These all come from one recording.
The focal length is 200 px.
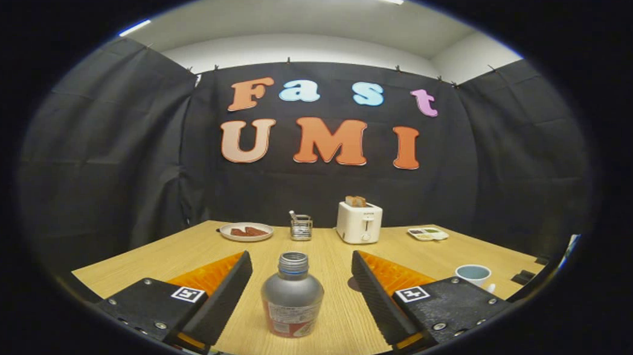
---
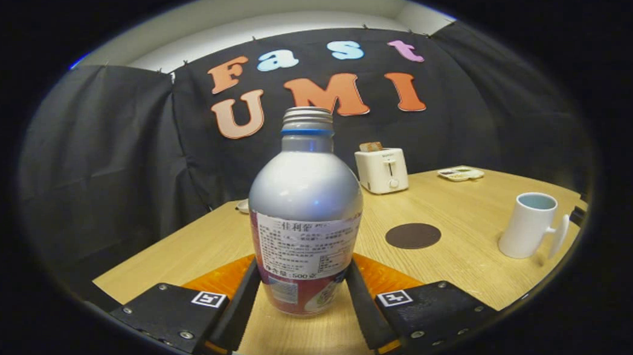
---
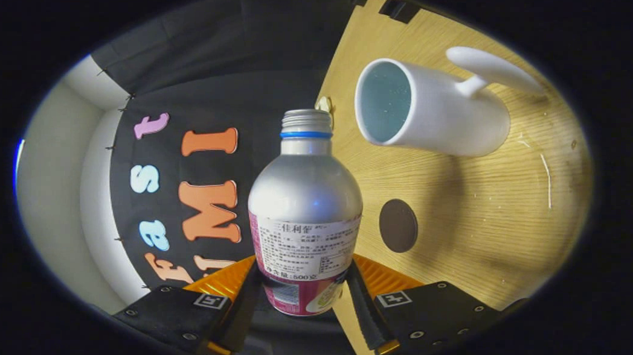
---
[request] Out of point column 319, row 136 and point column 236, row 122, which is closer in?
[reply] point column 319, row 136
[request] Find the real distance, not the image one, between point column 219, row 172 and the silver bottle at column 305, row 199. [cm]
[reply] 92.5
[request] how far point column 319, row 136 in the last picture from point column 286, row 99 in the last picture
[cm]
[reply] 95.9
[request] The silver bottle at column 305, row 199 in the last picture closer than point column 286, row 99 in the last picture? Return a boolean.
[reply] true
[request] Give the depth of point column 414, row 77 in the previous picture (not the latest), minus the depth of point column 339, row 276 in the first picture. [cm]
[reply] 42.0
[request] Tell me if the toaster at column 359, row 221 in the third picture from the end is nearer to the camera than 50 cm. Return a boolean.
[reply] false
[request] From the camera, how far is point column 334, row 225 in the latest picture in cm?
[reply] 9.3
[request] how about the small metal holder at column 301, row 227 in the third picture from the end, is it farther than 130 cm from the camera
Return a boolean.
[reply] false
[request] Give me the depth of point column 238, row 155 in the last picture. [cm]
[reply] 90.7
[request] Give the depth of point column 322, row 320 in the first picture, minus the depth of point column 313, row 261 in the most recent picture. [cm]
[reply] 14.6
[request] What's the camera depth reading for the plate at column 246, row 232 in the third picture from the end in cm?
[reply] 69.2
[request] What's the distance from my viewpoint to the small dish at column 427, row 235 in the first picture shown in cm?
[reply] 73.6
